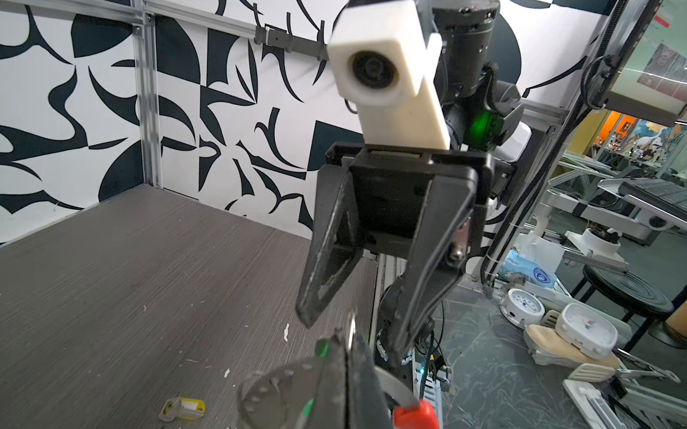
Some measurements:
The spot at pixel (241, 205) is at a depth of 0.85 meters.
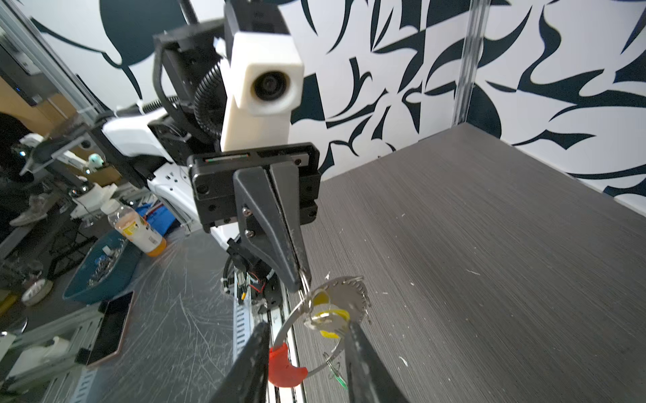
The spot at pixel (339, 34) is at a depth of 0.59 meters.
